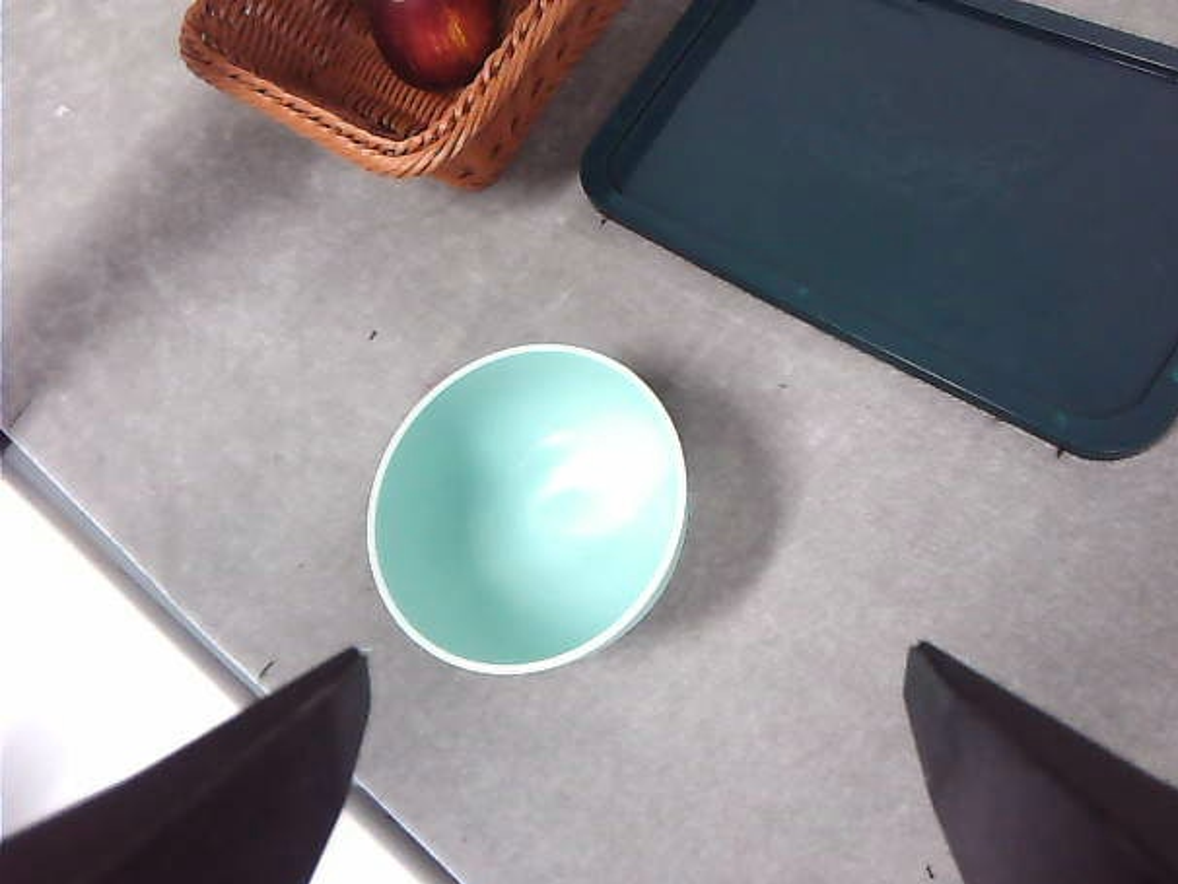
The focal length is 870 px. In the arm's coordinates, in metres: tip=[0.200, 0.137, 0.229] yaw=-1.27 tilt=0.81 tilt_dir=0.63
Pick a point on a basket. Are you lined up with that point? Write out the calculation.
Basket: at (387, 88)
Going straight down, the gripper lands at: (823, 766)
Gap right in the image ≈ -0.195 m
Gap up in the image ≈ 0.331 m
Image right, in the arm's axes = (cos(yaw), sin(yaw)) = (cos(-1.27), sin(-1.27)) = (0.296, -0.955)
Image up, in the arm's axes = (-sin(yaw), cos(yaw)) = (0.955, 0.296)
Move = gap right × image right + gap up × image up = -0.195 × (0.296, -0.955) + 0.331 × (0.955, 0.296) = (0.258, 0.284) m
Goal = tip + move = (0.200, 0.137) + (0.258, 0.284) = (0.458, 0.421) m
Distance to move = √(0.258² + 0.284²) = 0.384 m
Lined up (within 0.02 m)? 0.384 ≥ 0.02, so no
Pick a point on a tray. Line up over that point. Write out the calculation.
Tray: at (934, 197)
Going straight down, the gripper lands at: (823, 766)
Gap right in the image ≈ 0.061 m
Gap up in the image ≈ 0.218 m
Image right, in the arm's axes = (cos(yaw), sin(yaw)) = (cos(-1.27), sin(-1.27)) = (0.296, -0.955)
Image up, in the arm's axes = (-sin(yaw), cos(yaw)) = (0.955, 0.296)
Move = gap right × image right + gap up × image up = 0.061 × (0.296, -0.955) + 0.218 × (0.955, 0.296) = (0.226, 0.006) m
Goal = tip + move = (0.200, 0.137) + (0.226, 0.006) = (0.426, 0.143) m
Distance to move = √(0.226² + 0.006²) = 0.226 m
Already lined up (within 0.02 m)? 0.226 ≥ 0.02, so no
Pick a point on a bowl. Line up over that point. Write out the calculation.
Bowl: at (527, 510)
Going straight down, the gripper lands at: (823, 766)
Gap right in the image ≈ -0.113 m
Gap up in the image ≈ 0.101 m
Image right, in the arm's axes = (cos(yaw), sin(yaw)) = (cos(-1.27), sin(-1.27)) = (0.296, -0.955)
Image up, in the arm's axes = (-sin(yaw), cos(yaw)) = (0.955, 0.296)
Move = gap right × image right + gap up × image up = -0.113 × (0.296, -0.955) + 0.101 × (0.955, 0.296) = (0.063, 0.138) m
Goal = tip + move = (0.200, 0.137) + (0.063, 0.138) = (0.263, 0.275) m
Distance to move = √(0.063² + 0.138²) = 0.152 m
Already lined up (within 0.02 m)? 0.152 ≥ 0.02, so no
